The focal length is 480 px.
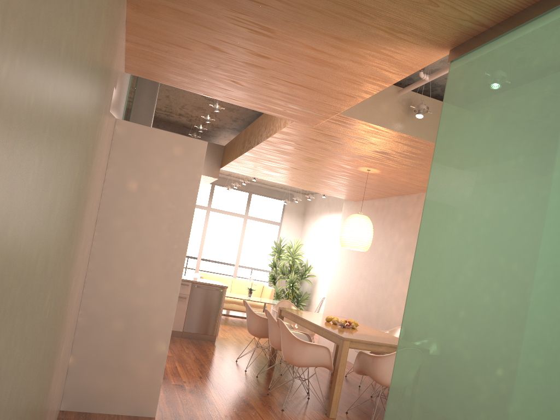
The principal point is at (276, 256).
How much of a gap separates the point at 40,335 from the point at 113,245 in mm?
2225

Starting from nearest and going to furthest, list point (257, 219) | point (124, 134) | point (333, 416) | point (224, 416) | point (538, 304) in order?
1. point (538, 304)
2. point (124, 134)
3. point (224, 416)
4. point (333, 416)
5. point (257, 219)

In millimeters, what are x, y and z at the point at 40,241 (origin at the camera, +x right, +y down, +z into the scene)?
(-606, -38, 1241)

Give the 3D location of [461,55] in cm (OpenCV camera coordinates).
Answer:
(88, -96, 230)

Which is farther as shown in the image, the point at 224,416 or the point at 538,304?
the point at 224,416

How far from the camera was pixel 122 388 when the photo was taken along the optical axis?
3.82m

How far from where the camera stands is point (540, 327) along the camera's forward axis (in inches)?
63.9

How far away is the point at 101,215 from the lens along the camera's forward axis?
3.71 metres

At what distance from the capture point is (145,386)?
387cm

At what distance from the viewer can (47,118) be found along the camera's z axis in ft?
3.36

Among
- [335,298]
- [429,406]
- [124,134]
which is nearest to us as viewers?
[429,406]

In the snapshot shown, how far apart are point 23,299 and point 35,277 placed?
130mm

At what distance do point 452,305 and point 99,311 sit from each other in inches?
107

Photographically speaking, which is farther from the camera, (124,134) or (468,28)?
(124,134)

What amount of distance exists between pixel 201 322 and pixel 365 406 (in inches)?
120

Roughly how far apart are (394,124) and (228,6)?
2.39 metres

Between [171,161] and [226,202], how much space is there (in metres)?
8.92

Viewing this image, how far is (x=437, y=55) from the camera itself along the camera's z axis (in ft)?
8.14

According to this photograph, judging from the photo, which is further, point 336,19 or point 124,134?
point 124,134

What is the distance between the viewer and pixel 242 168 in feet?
25.4

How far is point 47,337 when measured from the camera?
6.05 ft

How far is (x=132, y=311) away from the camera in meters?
3.81

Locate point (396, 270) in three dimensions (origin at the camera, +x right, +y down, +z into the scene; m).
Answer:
(1.81, 0.20, 7.25)
